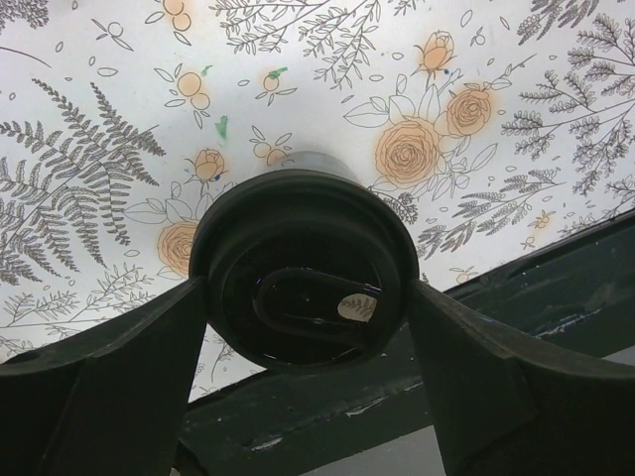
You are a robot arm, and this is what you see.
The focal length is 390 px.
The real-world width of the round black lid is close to 8 cm.
